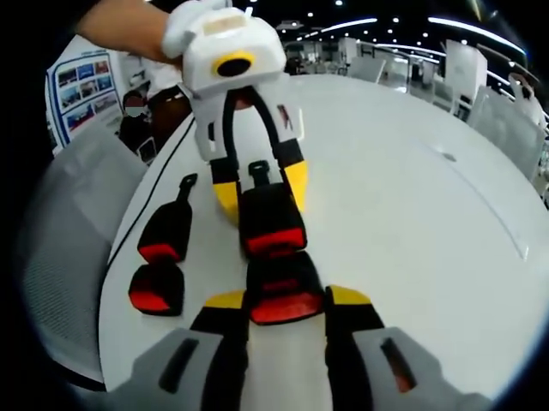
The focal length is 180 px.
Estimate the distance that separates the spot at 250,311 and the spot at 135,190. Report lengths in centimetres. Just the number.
33.5
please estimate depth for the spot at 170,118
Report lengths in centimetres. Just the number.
86.6
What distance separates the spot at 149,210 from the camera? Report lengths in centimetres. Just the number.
22.1
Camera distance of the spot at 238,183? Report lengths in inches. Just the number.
6.5
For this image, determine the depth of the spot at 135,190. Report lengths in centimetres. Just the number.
27.2
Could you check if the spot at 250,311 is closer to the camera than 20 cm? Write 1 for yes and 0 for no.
1
